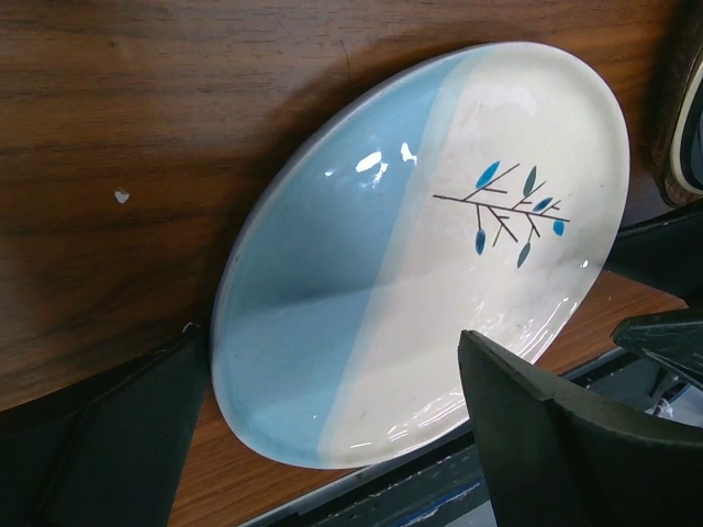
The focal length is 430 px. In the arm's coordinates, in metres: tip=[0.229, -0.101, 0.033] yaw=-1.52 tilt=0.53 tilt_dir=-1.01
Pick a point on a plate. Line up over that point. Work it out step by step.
Plate: pixel (455, 203)
Going straight down, the gripper lands at: (318, 313)
Error right in the picture ≈ 0.058 m
Error up in the picture ≈ 0.033 m
Picture right, in the arm's axes = (cos(yaw), sin(yaw)) = (cos(-1.52), sin(-1.52)) = (0.051, -0.999)
Picture up, in the arm's axes = (-sin(yaw), cos(yaw)) = (0.999, 0.051)
Move = error right * picture right + error up * picture up = 0.058 * (0.051, -0.999) + 0.033 * (0.999, 0.051) = (0.036, -0.056) m
New position = tip + move = (0.229, -0.101) + (0.036, -0.056) = (0.265, -0.157) m
Distance to move = sqrt(0.036^2 + (-0.056)^2) = 0.067 m
Already lined up (within 0.02 m)? 0.067 >= 0.02, so no
